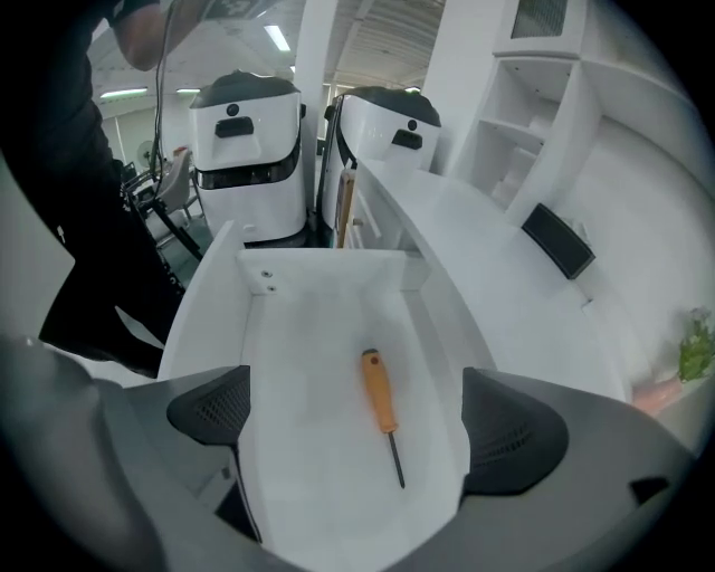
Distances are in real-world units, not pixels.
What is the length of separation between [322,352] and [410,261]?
18.1 cm

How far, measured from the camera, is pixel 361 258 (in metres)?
0.228

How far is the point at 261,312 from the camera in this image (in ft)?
0.775

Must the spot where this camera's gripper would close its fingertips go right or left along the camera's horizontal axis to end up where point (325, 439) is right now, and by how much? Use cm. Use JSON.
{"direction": "left", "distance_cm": 2.8}

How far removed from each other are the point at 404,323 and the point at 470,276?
130mm

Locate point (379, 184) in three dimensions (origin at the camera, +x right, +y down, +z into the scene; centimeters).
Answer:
(4.5, -20.4, 30.5)

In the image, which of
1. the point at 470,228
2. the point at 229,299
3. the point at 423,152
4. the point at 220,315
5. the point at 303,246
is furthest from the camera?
the point at 303,246

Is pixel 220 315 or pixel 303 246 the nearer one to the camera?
pixel 220 315

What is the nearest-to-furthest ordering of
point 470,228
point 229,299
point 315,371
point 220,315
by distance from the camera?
point 220,315
point 229,299
point 315,371
point 470,228

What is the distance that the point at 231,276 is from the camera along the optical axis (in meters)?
0.182

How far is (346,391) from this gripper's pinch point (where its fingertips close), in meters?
0.116

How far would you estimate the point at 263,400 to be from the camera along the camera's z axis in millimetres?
169

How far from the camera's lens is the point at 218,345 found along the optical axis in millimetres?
146

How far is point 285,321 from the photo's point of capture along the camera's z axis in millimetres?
235

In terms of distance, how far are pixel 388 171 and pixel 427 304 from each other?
347mm

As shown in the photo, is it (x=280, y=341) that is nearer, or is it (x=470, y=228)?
(x=280, y=341)

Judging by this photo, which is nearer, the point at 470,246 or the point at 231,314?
the point at 231,314

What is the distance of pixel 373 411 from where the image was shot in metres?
0.181

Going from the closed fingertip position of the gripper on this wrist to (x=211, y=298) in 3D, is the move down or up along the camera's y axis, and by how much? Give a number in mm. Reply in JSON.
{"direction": "up", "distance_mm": 42}

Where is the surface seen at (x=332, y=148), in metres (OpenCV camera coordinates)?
(-0.135, -0.783, 0.786)

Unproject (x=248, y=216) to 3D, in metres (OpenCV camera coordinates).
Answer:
(-0.551, -0.366, 0.743)

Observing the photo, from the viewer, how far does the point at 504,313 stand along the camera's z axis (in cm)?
13.6

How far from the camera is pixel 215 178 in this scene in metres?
0.556

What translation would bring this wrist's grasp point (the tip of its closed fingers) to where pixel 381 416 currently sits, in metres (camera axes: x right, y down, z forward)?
(0.036, 0.095, 0.061)

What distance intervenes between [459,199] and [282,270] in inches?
16.75

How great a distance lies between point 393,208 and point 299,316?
0.223m

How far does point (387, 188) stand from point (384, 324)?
0.242 metres
